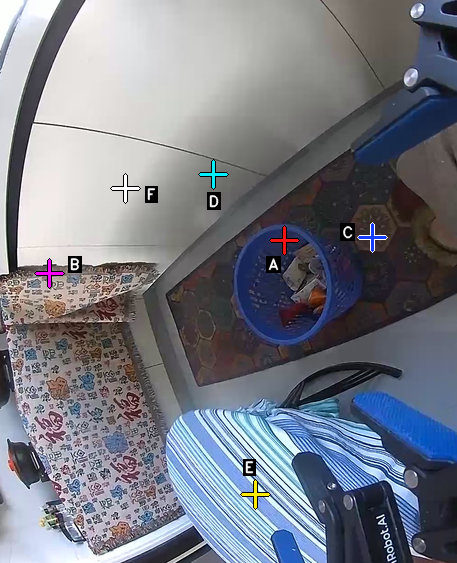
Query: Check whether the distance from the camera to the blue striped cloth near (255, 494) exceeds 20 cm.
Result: Yes.
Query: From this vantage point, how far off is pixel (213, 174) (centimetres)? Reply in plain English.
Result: The range from the camera to pixel (213, 174) is 66.8 cm.
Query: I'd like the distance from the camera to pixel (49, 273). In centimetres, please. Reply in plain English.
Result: The camera is separated from pixel (49, 273) by 75.3 cm.
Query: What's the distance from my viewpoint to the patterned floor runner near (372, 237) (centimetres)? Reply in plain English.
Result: The patterned floor runner near (372, 237) appears at a camera distance of 63.5 cm.
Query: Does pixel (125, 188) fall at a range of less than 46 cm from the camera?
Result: No.
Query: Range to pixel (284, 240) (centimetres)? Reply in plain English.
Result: By my estimate, pixel (284, 240) is 65.2 cm from the camera.
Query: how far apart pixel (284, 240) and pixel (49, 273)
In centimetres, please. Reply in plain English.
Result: Straight-line distance, pixel (284, 240) to pixel (49, 273): 72.1 cm.
